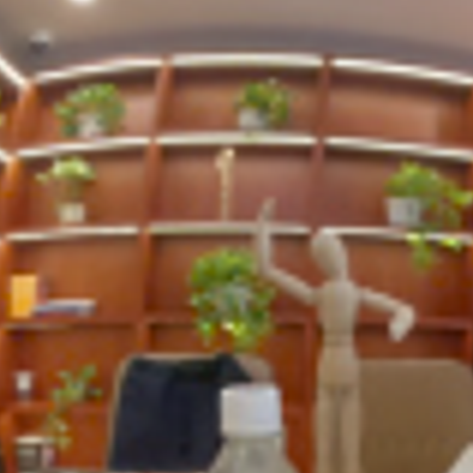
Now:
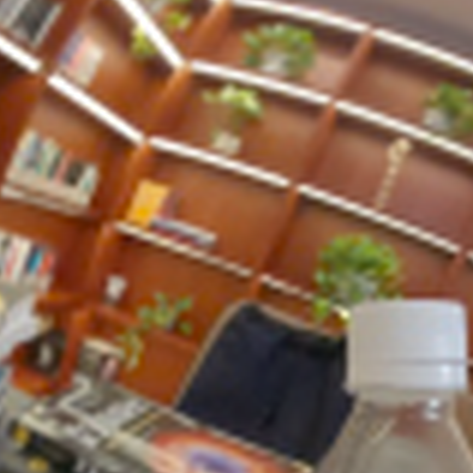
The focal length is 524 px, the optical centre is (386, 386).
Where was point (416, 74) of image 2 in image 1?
[220, 84]
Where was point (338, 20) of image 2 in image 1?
[134, 63]
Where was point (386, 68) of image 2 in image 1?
[192, 88]
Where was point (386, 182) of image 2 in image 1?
[223, 194]
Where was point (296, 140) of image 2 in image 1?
[132, 186]
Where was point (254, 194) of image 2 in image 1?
[112, 249]
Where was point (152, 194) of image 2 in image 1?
[25, 285]
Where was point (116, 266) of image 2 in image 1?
[18, 362]
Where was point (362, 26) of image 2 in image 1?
[157, 60]
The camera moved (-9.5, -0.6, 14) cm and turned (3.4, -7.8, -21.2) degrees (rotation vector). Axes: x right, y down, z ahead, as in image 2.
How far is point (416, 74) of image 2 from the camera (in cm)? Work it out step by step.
In image 1: (220, 84)
Lens distortion: too large to triangulate
Depth ≈ 226.4 cm
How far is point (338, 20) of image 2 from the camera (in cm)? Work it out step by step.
In image 1: (134, 63)
Lens distortion: too large to triangulate
Depth ≈ 205.8 cm
